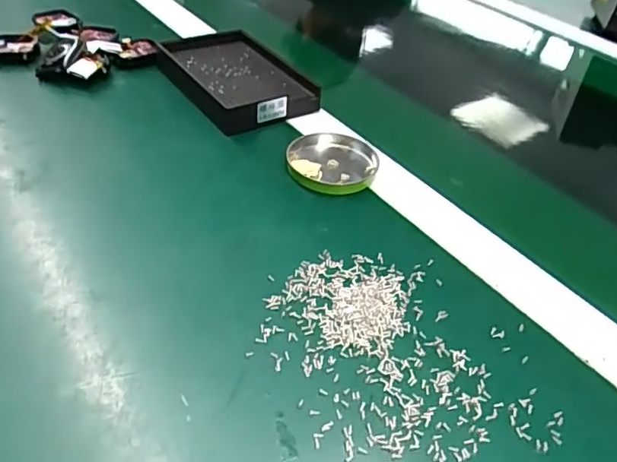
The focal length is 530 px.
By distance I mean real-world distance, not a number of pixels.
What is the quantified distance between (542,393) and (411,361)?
6.5 cm

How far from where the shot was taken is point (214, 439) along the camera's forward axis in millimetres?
229

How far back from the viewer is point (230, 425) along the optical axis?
0.768ft

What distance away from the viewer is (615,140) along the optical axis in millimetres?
753

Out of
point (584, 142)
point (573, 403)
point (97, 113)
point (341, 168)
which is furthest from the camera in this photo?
point (584, 142)

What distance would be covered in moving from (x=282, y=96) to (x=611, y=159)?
1.922 feet

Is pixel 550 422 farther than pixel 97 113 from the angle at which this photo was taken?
No

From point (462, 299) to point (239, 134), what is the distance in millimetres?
213

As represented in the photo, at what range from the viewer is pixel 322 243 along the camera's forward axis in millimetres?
326

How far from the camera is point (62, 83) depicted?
440mm

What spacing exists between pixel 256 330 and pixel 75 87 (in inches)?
11.40

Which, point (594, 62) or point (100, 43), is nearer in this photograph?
point (100, 43)

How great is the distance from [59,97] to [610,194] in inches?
30.71

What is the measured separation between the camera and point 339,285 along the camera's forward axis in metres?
0.300

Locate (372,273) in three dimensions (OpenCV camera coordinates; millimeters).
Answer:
(37, 25, 309)

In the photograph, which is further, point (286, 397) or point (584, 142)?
point (584, 142)

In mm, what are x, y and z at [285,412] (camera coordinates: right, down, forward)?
(-10, 82, 240)

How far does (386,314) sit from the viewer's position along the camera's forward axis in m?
0.287

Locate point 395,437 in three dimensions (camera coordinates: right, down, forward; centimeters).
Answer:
(3.9, 9.2, 23.6)

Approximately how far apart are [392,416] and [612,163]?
0.703 m

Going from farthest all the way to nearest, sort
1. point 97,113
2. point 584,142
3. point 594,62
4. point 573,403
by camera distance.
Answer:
point 584,142 > point 594,62 > point 97,113 > point 573,403

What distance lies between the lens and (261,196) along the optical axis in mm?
358

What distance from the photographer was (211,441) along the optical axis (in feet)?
0.746
